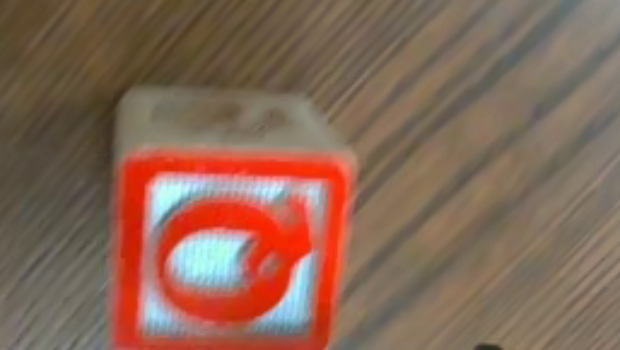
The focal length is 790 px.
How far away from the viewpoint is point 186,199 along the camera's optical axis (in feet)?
0.323

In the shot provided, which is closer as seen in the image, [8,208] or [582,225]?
[8,208]

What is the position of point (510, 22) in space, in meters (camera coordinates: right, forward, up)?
(0.033, 0.133, 0.026)

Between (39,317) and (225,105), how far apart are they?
0.051 meters

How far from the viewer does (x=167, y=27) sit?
4.76 inches

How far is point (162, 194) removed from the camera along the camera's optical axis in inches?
3.85

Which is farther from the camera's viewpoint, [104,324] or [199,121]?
[104,324]

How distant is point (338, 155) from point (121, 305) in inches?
1.34

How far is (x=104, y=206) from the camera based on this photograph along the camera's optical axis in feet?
0.422

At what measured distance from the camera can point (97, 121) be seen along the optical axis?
0.406 feet

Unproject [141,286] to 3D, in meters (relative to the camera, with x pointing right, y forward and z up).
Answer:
(-0.022, 0.101, -0.014)

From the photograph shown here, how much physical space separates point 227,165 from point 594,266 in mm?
86

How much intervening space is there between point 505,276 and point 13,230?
3.47 inches

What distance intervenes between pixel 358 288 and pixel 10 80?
0.070 meters

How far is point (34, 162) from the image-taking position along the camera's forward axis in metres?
0.124

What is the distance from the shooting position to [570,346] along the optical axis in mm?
158

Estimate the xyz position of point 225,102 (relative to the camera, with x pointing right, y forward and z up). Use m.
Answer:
(-0.013, 0.119, 0.011)

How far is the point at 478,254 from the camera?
5.78 inches

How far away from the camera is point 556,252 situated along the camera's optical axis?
15.0 cm

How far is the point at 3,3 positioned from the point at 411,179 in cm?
7.3
